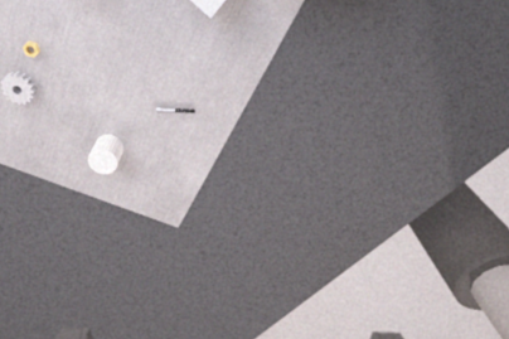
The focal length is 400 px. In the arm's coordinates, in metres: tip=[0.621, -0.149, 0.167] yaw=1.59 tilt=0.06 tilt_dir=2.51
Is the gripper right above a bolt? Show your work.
Bolt: at (174, 110)
Going straight down, the gripper lands at: (221, 65)
Error right in the image ≈ -0.039 m
Error up in the image ≈ -0.034 m
Image right, in the arm's axes = (cos(yaw), sin(yaw)) = (cos(1.59), sin(1.59)) = (-0.019, 1.000)
Image up, in the arm's axes = (-sin(yaw), cos(yaw)) = (-1.000, -0.019)
Move = error right · image right + error up · image up = -0.039 · (-0.019, 1.000) + (-0.034) · (-1.000, -0.019) = (0.035, -0.038) m
Target = tip + move = (0.621, -0.149) + (0.035, -0.038) = (0.656, -0.187) m
Length of the move = √(0.035² + (-0.038)²) = 0.052 m
Lined up (within 0.02 m)? 0.052 ≥ 0.02, so no
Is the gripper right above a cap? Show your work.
Cap: at (106, 154)
Going straight down, the gripper lands at: (221, 65)
Error right in the image ≈ -0.093 m
Error up in the image ≈ -0.062 m
Image right, in the arm's axes = (cos(yaw), sin(yaw)) = (cos(1.59), sin(1.59)) = (-0.019, 1.000)
Image up, in the arm's axes = (-sin(yaw), cos(yaw)) = (-1.000, -0.019)
Move = error right · image right + error up · image up = -0.093 · (-0.019, 1.000) + (-0.062) · (-1.000, -0.019) = (0.064, -0.092) m
Target = tip + move = (0.621, -0.149) + (0.064, -0.092) = (0.685, -0.241) m
Length of the move = √(0.064² + (-0.092)²) = 0.112 m
Lined up (within 0.02 m)? 0.112 ≥ 0.02, so no
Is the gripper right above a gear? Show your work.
Gear: at (22, 83)
Going straight down, the gripper lands at: (221, 65)
Error right in the image ≈ -0.153 m
Error up in the image ≈ -0.010 m
Image right, in the arm's axes = (cos(yaw), sin(yaw)) = (cos(1.59), sin(1.59)) = (-0.019, 1.000)
Image up, in the arm's axes = (-sin(yaw), cos(yaw)) = (-1.000, -0.019)
Move = error right · image right + error up · image up = -0.153 · (-0.019, 1.000) + (-0.010) · (-1.000, -0.019) = (0.013, -0.153) m
Target = tip + move = (0.621, -0.149) + (0.013, -0.153) = (0.634, -0.302) m
Length of the move = √(0.013² + (-0.153)²) = 0.154 m
Lined up (within 0.02 m)? 0.154 ≥ 0.02, so no
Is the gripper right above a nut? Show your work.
Nut: at (32, 44)
Going straight down, the gripper lands at: (221, 65)
Error right in the image ≈ -0.139 m
Error up in the image ≈ 0.018 m
Image right, in the arm's axes = (cos(yaw), sin(yaw)) = (cos(1.59), sin(1.59)) = (-0.019, 1.000)
Image up, in the arm's axes = (-sin(yaw), cos(yaw)) = (-1.000, -0.019)
Move = error right · image right + error up · image up = -0.139 · (-0.019, 1.000) + 0.018 · (-1.000, -0.019) = (-0.015, -0.139) m
Target = tip + move = (0.621, -0.149) + (-0.015, -0.139) = (0.606, -0.288) m
Length of the move = √((-0.015)² + (-0.139)²) = 0.140 m
Lined up (within 0.02 m)? 0.140 ≥ 0.02, so no
